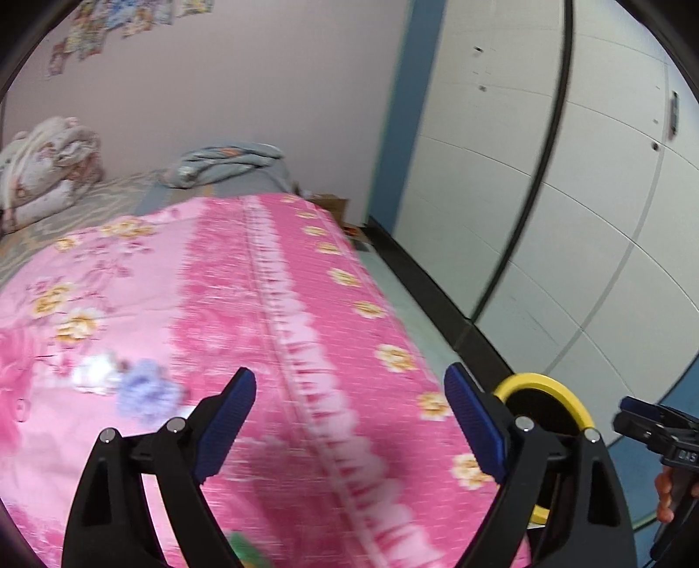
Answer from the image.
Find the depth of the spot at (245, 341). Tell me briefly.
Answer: 29.8 centimeters.
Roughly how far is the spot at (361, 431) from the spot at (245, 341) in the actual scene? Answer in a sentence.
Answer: That's roughly 16.7 centimeters.
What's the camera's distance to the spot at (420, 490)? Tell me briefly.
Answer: Roughly 19.2 centimeters.
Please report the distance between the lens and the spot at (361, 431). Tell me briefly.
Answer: About 23.7 centimeters from the camera.
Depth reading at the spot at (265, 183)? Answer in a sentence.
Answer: It's roughly 94.5 centimeters from the lens.
